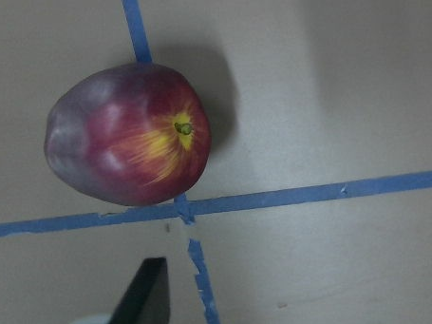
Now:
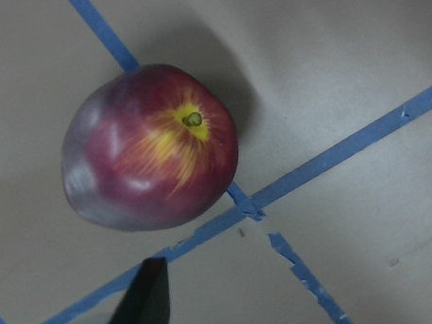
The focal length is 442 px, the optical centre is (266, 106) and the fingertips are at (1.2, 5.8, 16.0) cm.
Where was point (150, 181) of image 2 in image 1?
[134, 169]
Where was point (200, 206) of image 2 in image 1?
[159, 200]
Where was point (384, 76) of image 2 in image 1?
[341, 154]
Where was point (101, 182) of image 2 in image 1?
[89, 151]
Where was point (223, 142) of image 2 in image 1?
[199, 154]
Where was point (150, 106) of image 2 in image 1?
[157, 108]
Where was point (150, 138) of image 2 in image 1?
[149, 135]
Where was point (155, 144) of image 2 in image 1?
[151, 142]
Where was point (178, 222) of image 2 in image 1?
[132, 204]
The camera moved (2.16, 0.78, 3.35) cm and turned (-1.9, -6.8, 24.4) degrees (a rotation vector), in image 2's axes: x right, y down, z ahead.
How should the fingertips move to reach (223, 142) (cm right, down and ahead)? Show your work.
In image 1: (199, 154)
Lens distortion: small
Without the rotation = (199, 154) rotated by (1.9, 6.8, -24.4) degrees = (273, 151)
Shift in x = 273 − 223 = 50 px
Pixels from centre = 273 − 266 = 7 px
Depth = (focal length × move right − pixels from centre × move ahead) ÷ shift = (442 × 2.16 − 7 × 3.35) ÷ 50 = (954.72 − 23.45) ÷ 50 = 931.27 ÷ 50 = 18.6 cm
Right of the camera = (x − centre x) × depth ÷ focal length = (223 − 266) × 18.6 ÷ 442 = -1.8 cm
Down from the camera = (y − centre y) × depth ÷ focal length = (142 − 106) × 18.6 ÷ 442 = 1.5 cm
From the fingertips = (right, down, depth) − fingertips = (-1.8, 1.5, 18.6) − (1.2, 5.8, 16.0) = (-3.0, -4.3, 2.6) cm
If I closed now, would that point be between the fingertips? no
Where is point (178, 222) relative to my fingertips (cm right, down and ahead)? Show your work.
In image 1: (132, 204)
Lens distortion: small
Without the rotation = (132, 204) rotated by (1.9, 6.8, -24.4) degrees = (234, 221)
Shift in x = 234 − 178 = 56 px
Pixels from centre = 234 − 266 = -32 px
Depth = (focal length × move right − pixels from centre × move ahead) ÷ shift = (442 × 2.16 − (-32) × 3.35) ÷ 56 = (954.72 − (-107.2)) ÷ 56 = 1061.92 ÷ 56 = 19.0 cm
Right of the camera = (x − centre x) × depth ÷ focal length = (178 − 266) × 19.0 ÷ 442 = -3.8 cm
Down from the camera = (y − centre y) × depth ÷ focal length = (222 − 106) × 19.0 ÷ 442 = 5.0 cm
From the fingertips = (right, down, depth) − fingertips = (-3.8, 5.0, 19.0) − (1.2, 5.8, 16.0) = (-5.0, -0.8, 3.0) cm
If I closed now, would that point be between the fingertips? no
